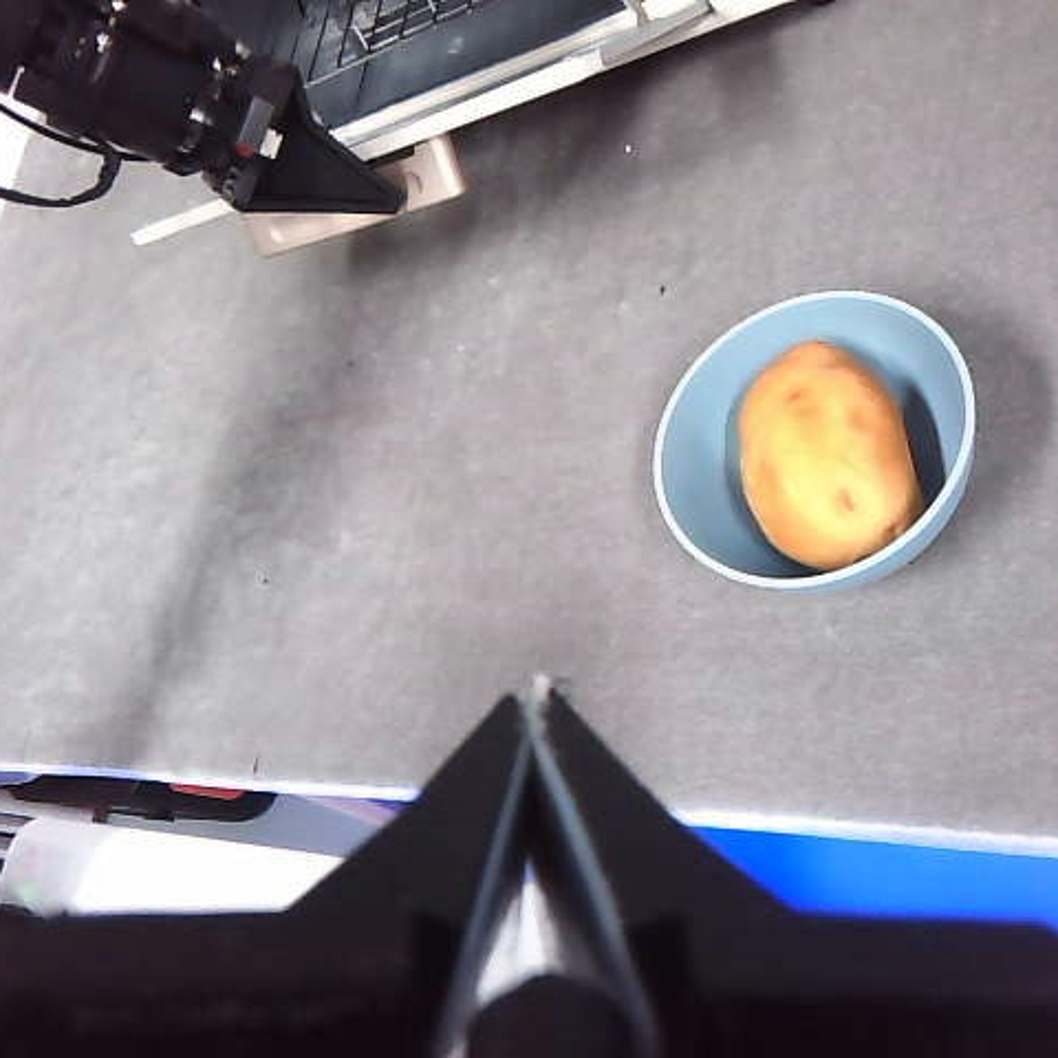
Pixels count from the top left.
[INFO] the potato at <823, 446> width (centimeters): 6
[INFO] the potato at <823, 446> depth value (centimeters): 36
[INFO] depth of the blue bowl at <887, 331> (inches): 15
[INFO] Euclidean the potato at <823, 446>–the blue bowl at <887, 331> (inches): 2
